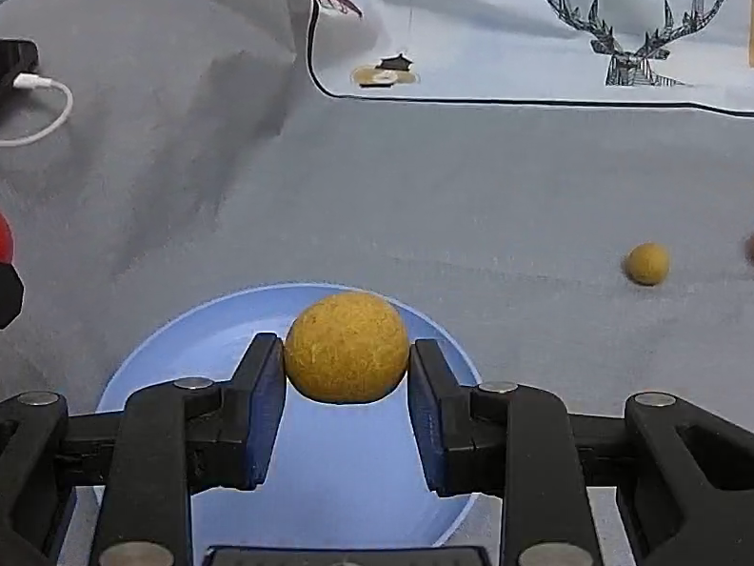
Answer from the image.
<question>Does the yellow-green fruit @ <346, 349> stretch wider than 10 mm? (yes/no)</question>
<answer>Yes.</answer>
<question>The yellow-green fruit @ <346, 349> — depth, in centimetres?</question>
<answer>13 cm.</answer>
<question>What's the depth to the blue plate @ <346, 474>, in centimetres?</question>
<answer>33 cm.</answer>
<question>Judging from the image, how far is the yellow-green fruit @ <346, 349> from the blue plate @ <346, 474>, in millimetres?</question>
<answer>225 mm.</answer>
